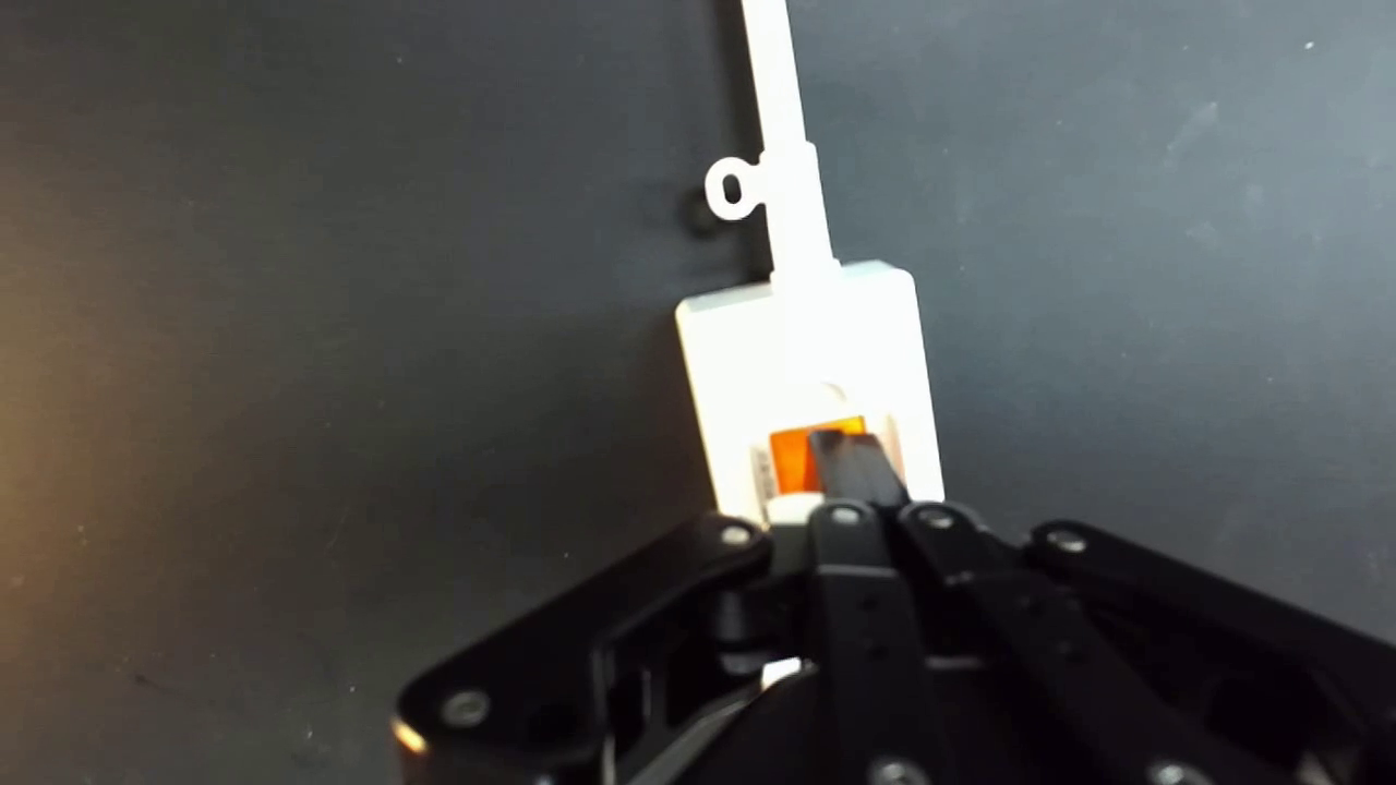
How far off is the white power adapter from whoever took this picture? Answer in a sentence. Measured from the camera, the white power adapter is 183 millimeters away.
